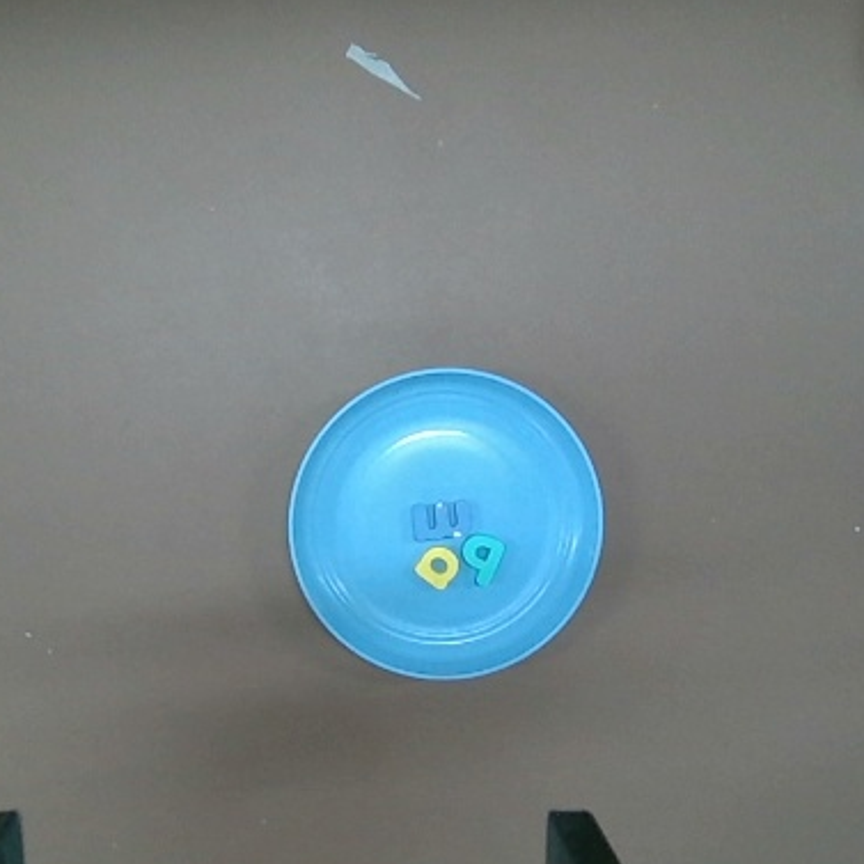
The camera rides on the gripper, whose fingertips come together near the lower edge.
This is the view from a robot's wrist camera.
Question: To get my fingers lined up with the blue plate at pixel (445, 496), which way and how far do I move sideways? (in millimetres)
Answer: 75 mm to the right.

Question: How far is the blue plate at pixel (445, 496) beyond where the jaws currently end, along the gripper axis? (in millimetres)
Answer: The blue plate at pixel (445, 496) is 413 mm ahead.

